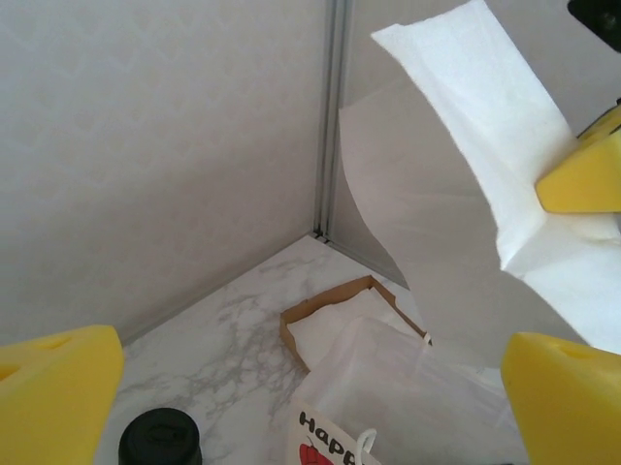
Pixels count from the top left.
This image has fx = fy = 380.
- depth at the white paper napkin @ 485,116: 16.3 centimeters
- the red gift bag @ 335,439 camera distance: 27.3 centimeters
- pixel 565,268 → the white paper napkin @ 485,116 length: 7.0 centimeters
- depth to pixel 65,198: 48.0 centimeters
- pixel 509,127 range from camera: 16.8 centimeters
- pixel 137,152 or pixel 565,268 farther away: pixel 137,152
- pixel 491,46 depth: 16.9 centimeters
